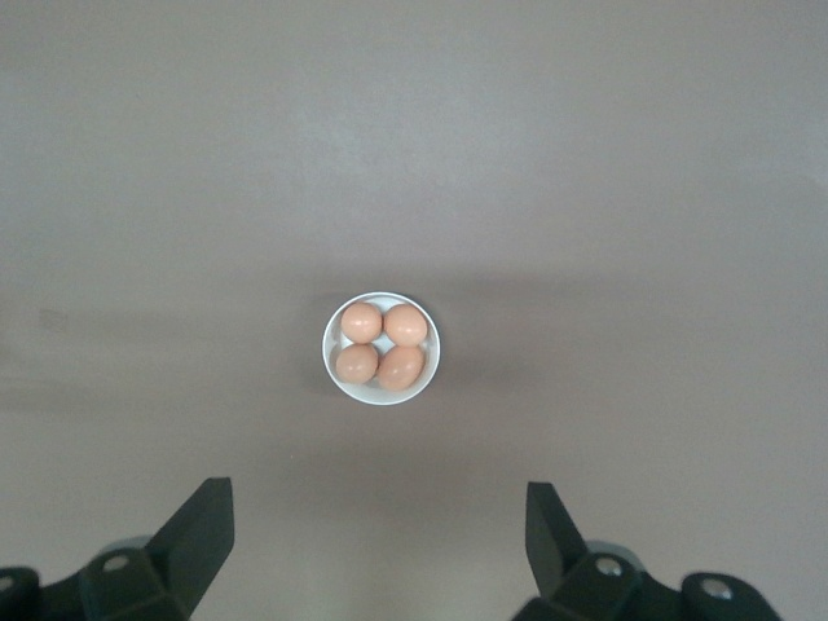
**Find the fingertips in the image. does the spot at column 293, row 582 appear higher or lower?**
In the image, the spot at column 293, row 582 appears lower than the fingertips.

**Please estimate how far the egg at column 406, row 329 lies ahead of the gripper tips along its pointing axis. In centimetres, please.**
I'd say 33.5 centimetres.

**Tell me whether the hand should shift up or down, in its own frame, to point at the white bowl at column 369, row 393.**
Move down.

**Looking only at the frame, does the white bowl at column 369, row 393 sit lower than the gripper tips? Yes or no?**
No.

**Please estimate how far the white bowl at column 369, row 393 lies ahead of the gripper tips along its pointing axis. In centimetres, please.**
I'd say 35.2 centimetres.

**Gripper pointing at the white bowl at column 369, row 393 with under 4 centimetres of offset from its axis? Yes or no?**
no

